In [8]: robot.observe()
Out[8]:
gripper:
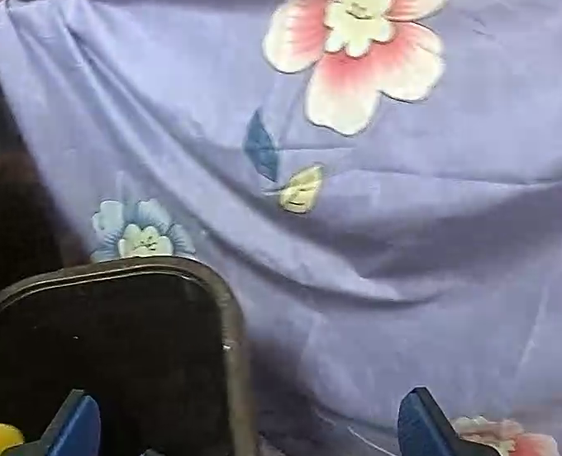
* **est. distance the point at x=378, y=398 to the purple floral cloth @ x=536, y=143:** 29.3 cm
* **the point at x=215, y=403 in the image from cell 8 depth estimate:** 46.9 cm
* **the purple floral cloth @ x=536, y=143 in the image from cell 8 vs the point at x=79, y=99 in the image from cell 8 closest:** the purple floral cloth @ x=536, y=143 in the image from cell 8
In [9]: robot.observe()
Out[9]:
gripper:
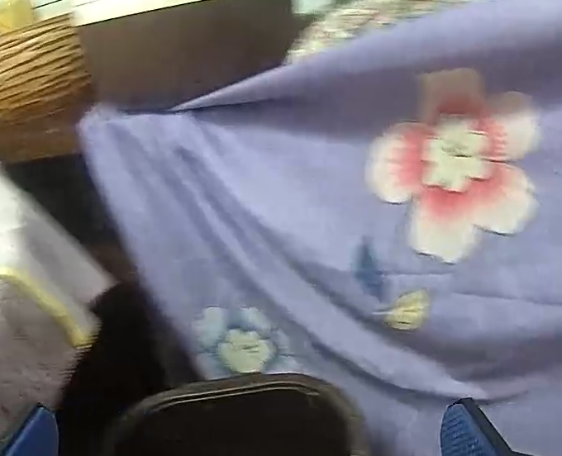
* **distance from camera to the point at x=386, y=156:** 45.0 cm
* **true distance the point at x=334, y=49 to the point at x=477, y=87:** 12.0 cm
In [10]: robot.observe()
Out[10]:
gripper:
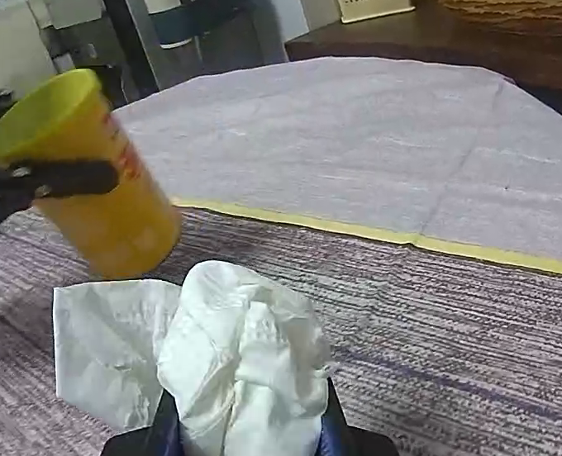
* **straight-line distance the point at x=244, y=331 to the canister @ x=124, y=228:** 16.8 cm
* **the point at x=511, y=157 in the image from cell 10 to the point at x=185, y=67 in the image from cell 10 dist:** 67.2 cm
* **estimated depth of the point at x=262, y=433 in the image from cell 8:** 59.6 cm
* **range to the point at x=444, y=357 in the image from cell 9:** 43.9 cm
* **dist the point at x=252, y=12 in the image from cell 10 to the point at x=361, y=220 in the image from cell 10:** 77.0 cm
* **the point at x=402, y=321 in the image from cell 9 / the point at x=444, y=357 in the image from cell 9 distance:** 5.6 cm
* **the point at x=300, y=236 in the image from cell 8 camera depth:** 44.2 cm
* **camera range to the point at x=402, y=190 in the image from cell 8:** 33.8 cm
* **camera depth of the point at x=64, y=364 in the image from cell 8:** 40.1 cm
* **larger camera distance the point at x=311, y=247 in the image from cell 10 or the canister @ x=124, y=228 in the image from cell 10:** the point at x=311, y=247 in the image from cell 10
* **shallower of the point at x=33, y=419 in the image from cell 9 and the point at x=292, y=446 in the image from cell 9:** the point at x=33, y=419 in the image from cell 9
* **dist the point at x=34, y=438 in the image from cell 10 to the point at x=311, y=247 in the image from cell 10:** 20.1 cm
